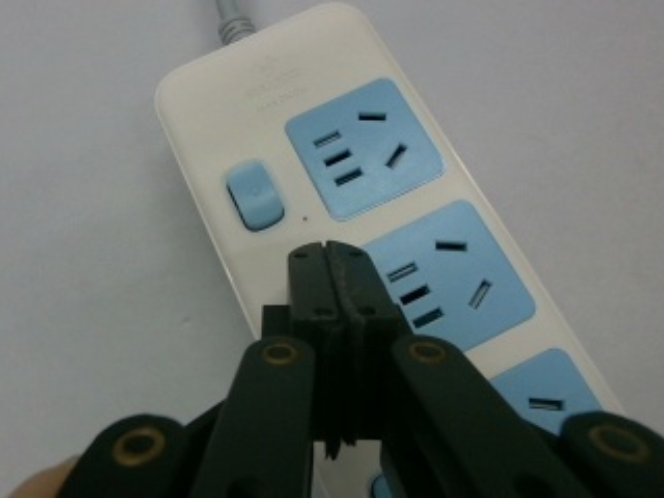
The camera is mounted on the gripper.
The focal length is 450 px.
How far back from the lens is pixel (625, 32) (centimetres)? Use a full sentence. Pixel (625, 32) appears at a camera distance of 17.3 cm.
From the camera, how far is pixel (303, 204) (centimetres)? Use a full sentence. The distance between the lens and pixel (303, 204) is 12.1 cm.
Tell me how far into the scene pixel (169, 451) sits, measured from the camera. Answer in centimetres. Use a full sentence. The depth of pixel (169, 451) is 5.4 cm.
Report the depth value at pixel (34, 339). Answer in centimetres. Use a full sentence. The picture puts pixel (34, 339) at a depth of 13.8 cm.
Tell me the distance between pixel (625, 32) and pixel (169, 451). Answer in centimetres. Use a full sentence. The actual distance between pixel (625, 32) and pixel (169, 451) is close to 20.2 cm.
